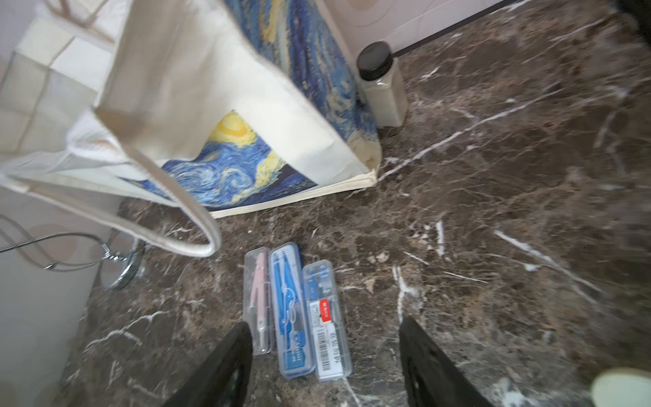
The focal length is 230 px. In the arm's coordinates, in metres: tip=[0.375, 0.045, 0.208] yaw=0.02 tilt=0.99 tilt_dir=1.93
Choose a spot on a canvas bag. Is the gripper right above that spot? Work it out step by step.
Canvas bag: pixel (191, 74)
Where the gripper would land: (405, 323)
Error right in the image ≈ -0.068 m
Error up in the image ≈ 0.131 m
Image right, in the arm's axes = (cos(yaw), sin(yaw)) = (cos(0.02), sin(0.02)) = (1.000, 0.020)
Image up, in the arm's axes = (-sin(yaw), cos(yaw)) = (-0.020, 1.000)
Move = error right · image right + error up · image up = -0.068 · (1.000, 0.020) + 0.131 · (-0.020, 1.000) = (-0.071, 0.130) m
New position = tip + move = (0.375, 0.045) + (-0.071, 0.130) = (0.304, 0.175) m
Length of the move = √((-0.071)² + 0.130²) = 0.148 m
Lined up (within 0.02 m)? 0.148 ≥ 0.02, so no
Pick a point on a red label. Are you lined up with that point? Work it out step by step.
Red label: pixel (324, 306)
Where the gripper would land: (405, 323)
Error right in the image ≈ -0.092 m
Error up in the image ≈ 0.017 m
Image right, in the arm's axes = (cos(yaw), sin(yaw)) = (cos(0.02), sin(0.02)) = (1.000, 0.020)
Image up, in the arm's axes = (-sin(yaw), cos(yaw)) = (-0.020, 1.000)
Move = error right · image right + error up · image up = -0.092 · (1.000, 0.020) + 0.017 · (-0.020, 1.000) = (-0.092, 0.015) m
New position = tip + move = (0.375, 0.045) + (-0.092, 0.015) = (0.283, 0.060) m
Length of the move = √((-0.092)² + 0.015²) = 0.093 m
Lined up (within 0.02 m)? 0.093 ≥ 0.02, so no
